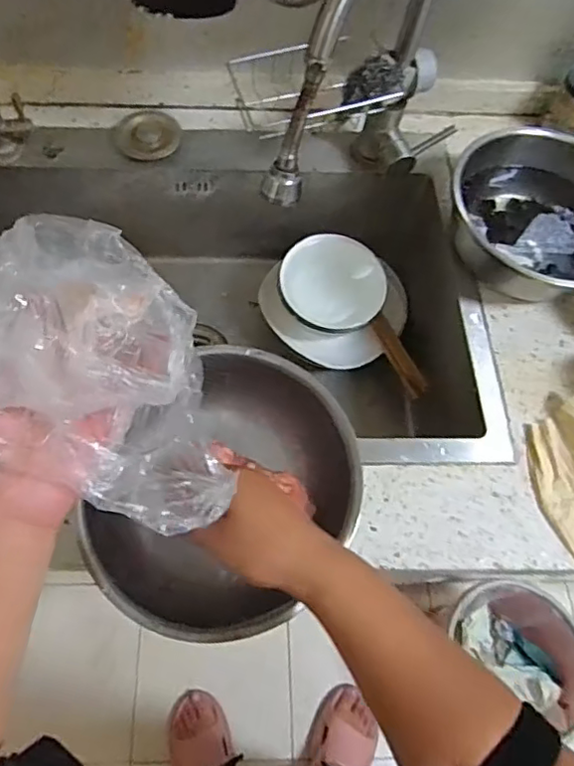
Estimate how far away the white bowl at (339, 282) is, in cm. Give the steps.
Endpoints: (277, 282), (387, 282)
Actual span ≈ 14.7 cm
Span in the image = 387 - 277 = 110 px
Focal length ≈ 590 px
Distance from the camera = focal length · actual span / span in the image = 590 · 14.7 / 110 = 78.8 cm
